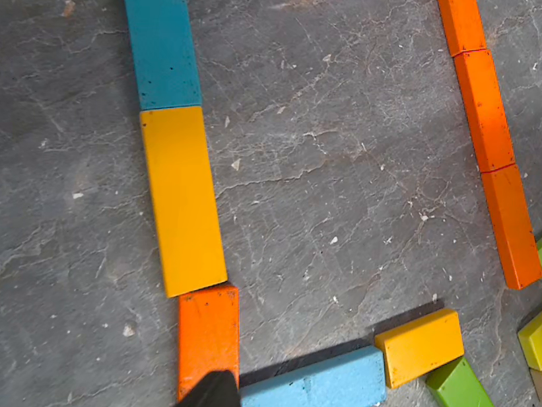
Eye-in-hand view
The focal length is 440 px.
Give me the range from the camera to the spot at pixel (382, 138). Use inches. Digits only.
11.8

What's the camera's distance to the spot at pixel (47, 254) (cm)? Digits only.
25.3

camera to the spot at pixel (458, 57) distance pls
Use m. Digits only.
0.310

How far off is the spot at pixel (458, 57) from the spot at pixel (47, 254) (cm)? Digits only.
27.9

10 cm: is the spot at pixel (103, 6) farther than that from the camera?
yes

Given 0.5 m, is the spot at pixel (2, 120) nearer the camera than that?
yes

